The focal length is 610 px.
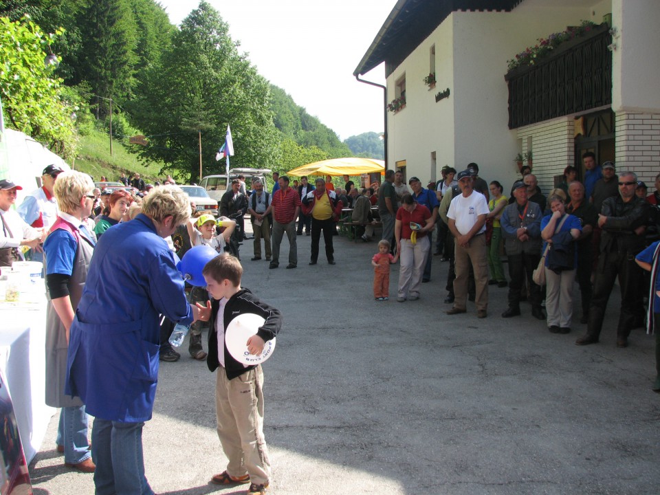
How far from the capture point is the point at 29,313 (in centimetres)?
419

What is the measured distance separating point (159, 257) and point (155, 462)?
1718 millimetres

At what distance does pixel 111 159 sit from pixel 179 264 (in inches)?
2225

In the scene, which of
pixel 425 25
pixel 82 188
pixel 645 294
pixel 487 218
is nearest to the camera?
pixel 82 188

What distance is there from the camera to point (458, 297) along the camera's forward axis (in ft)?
27.6

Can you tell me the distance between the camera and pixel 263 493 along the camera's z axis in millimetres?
3518

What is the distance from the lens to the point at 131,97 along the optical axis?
2756 inches

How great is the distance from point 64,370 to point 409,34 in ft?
56.6

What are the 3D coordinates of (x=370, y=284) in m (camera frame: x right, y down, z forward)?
(0.73, 0.66, 10.89)

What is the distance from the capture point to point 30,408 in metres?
3.92

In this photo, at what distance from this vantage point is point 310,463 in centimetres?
393

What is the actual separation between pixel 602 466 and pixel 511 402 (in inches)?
46.7

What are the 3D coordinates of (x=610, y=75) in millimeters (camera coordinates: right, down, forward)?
(4591, -2815, 9938)

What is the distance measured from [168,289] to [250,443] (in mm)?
1081

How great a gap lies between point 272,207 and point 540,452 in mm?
9704

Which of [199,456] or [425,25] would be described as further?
[425,25]

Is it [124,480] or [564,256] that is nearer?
[124,480]

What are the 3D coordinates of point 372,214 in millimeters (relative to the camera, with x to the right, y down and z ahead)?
(1279, -988, 18391)

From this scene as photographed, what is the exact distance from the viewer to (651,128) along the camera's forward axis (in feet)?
30.6

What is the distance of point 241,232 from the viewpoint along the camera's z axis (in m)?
14.9

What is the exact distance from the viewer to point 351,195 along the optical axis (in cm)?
2184

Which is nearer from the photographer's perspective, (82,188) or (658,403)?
(82,188)

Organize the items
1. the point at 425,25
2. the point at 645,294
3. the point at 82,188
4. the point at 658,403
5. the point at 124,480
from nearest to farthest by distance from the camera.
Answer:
the point at 124,480 < the point at 82,188 < the point at 658,403 < the point at 645,294 < the point at 425,25
